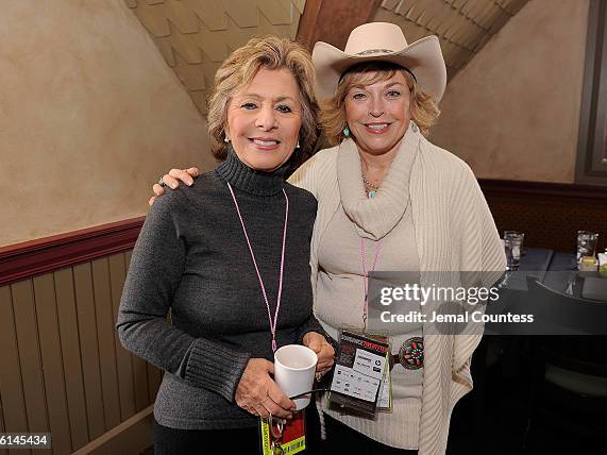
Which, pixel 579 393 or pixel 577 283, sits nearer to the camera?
pixel 579 393

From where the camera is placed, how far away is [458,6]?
10.8 feet

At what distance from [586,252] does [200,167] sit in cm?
235

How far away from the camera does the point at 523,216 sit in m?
4.09

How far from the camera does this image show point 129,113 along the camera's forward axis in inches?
100

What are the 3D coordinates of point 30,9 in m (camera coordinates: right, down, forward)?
(-1.07, -0.86, 2.05)

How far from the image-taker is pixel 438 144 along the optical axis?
4.35m

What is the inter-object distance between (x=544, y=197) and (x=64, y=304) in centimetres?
342

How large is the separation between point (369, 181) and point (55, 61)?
4.74 ft

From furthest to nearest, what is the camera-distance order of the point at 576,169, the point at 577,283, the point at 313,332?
the point at 576,169
the point at 577,283
the point at 313,332

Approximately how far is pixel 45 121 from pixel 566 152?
3518 mm

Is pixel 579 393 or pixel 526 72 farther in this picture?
pixel 526 72

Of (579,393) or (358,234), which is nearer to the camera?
(358,234)

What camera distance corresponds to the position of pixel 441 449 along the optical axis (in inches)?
60.3

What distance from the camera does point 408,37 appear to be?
3.16 metres

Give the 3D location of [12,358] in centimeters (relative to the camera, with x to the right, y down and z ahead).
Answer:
(-115, 52, 207)

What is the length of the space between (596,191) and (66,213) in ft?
11.5

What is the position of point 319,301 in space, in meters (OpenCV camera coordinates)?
(0.05, 0.23, 1.61)

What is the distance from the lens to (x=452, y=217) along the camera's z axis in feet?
5.16

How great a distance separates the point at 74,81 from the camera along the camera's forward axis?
7.43 feet

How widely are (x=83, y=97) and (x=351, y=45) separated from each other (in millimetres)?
1270

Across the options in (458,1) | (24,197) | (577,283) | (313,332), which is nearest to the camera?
(313,332)

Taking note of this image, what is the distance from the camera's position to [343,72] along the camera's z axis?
1744 mm
